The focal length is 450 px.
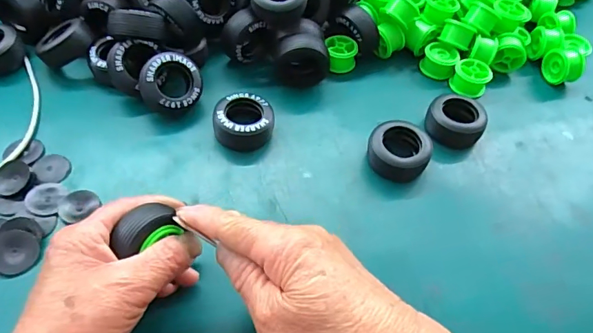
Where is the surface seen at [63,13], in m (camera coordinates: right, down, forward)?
(-0.215, -0.142, 0.418)

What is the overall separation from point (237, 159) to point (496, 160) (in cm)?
21.7

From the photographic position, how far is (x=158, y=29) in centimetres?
37.6

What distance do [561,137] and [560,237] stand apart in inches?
4.23

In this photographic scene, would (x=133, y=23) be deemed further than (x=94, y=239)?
Yes

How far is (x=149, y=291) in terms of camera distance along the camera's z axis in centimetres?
22.8

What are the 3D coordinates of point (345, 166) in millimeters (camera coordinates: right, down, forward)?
(40, 0, 370)

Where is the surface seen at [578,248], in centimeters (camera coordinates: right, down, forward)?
(20.9, 6.1, 33.6)

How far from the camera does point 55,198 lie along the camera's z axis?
324 millimetres

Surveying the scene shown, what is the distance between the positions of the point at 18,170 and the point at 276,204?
0.191m

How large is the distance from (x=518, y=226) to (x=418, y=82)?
17.0 centimetres

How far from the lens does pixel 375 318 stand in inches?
7.97

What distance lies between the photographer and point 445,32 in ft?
1.453

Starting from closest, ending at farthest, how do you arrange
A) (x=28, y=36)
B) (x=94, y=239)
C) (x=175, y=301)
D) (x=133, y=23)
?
(x=94, y=239), (x=175, y=301), (x=133, y=23), (x=28, y=36)

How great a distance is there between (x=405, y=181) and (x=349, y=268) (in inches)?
6.36

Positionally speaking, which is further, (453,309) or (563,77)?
(563,77)

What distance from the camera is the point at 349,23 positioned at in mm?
421

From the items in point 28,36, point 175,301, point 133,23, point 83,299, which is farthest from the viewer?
point 28,36

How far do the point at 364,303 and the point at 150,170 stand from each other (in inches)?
8.36

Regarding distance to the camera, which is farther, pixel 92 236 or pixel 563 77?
pixel 563 77

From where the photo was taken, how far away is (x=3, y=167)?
335 millimetres

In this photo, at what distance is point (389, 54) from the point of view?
443 mm

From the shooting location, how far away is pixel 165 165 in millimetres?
354
